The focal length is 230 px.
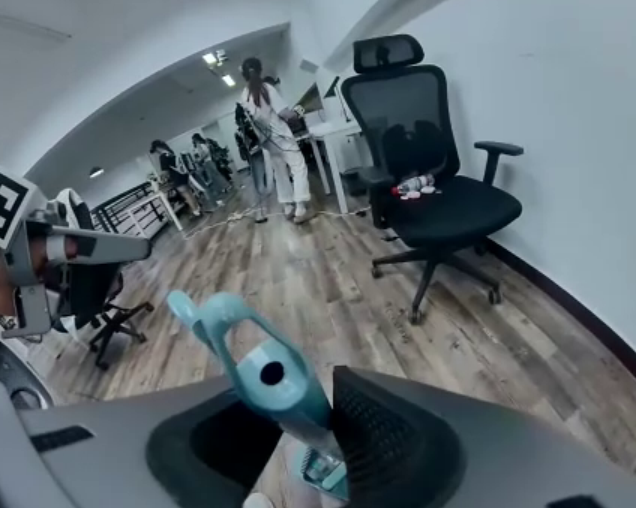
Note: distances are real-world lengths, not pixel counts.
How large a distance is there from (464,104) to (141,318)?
271.1 cm

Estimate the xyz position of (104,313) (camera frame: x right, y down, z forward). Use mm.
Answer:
(-1630, 455, 1306)

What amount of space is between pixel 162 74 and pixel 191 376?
3268 millimetres

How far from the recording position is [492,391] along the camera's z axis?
23.65 inches

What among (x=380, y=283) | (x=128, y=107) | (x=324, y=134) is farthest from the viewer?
(x=128, y=107)

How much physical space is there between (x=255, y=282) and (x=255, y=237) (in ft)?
2.679

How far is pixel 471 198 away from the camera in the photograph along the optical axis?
2.711 ft

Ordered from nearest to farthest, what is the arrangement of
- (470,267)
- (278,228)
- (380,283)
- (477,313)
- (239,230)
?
(477,313), (470,267), (380,283), (278,228), (239,230)

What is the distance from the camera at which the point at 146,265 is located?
2.702m

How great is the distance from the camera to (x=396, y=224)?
860mm

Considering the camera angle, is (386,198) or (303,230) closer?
(386,198)

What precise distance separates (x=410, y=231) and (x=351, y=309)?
0.530 metres

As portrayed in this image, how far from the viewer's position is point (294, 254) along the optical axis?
1.770 m

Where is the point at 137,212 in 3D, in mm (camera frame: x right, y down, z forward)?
(-3367, -799, 3527)

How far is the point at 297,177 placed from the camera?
2.112 meters

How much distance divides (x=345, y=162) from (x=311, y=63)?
1276 millimetres

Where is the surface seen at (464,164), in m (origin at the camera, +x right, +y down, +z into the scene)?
(0.832, -0.513, 1.122)

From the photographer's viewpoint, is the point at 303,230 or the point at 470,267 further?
the point at 303,230

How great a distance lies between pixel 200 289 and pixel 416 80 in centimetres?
202.3

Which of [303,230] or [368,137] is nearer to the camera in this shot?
[368,137]

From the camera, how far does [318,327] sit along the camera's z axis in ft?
3.591

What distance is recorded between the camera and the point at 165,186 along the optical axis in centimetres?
359.9

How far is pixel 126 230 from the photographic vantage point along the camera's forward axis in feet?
10.663
